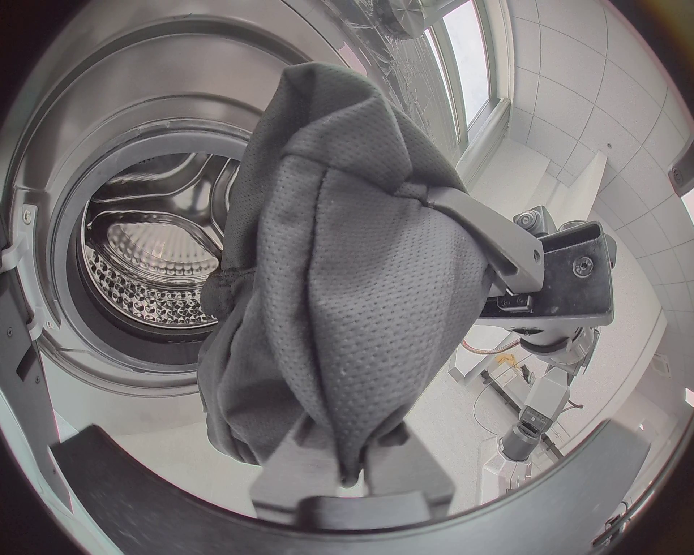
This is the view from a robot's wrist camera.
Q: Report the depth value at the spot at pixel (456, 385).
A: About 139 centimeters.
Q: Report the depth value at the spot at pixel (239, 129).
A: About 10 centimeters.
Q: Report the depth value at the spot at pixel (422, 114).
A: About 16 centimeters.
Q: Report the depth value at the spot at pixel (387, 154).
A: About 5 centimeters.
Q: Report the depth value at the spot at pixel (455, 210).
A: About 7 centimeters.
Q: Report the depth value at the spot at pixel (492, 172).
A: About 176 centimeters.
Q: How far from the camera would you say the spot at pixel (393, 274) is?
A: About 5 centimeters.
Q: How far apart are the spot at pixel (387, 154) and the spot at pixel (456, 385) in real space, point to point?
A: About 194 centimeters.
